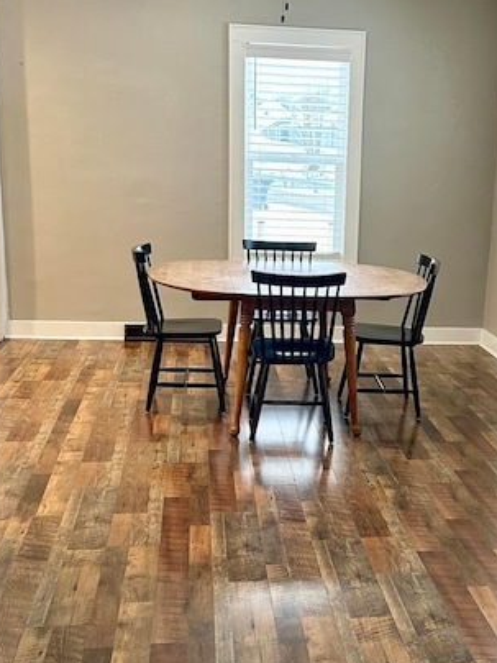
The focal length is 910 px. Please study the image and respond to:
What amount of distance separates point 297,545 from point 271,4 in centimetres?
415

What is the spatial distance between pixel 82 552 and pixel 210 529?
50 cm

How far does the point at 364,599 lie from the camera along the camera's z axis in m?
3.01

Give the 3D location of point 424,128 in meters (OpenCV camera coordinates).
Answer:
(1.25, -1.44, 6.49)

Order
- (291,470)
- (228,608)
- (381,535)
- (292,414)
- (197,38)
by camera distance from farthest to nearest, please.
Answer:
(197,38) > (292,414) > (291,470) > (381,535) > (228,608)

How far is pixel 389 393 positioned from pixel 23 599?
2800 millimetres

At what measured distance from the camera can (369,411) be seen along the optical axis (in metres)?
5.13

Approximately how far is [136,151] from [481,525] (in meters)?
3.88

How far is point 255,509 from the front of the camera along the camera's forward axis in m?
3.77

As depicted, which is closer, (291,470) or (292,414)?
(291,470)

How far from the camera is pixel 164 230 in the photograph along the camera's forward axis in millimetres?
6559

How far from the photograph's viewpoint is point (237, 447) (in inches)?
178

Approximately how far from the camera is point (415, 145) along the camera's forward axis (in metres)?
6.51

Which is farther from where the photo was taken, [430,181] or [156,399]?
[430,181]

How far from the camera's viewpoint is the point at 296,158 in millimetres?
6490

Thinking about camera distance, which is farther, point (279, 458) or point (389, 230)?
point (389, 230)

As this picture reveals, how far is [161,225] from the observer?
6.55m

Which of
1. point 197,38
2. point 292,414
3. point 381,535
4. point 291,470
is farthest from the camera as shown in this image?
point 197,38

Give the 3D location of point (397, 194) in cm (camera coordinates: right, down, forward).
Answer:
(108, -98, 656)

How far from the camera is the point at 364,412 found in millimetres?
5108

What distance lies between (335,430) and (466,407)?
3.09 feet

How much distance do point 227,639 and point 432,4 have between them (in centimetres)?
498

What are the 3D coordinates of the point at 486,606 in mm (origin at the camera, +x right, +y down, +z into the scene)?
(794, 919, 2959)
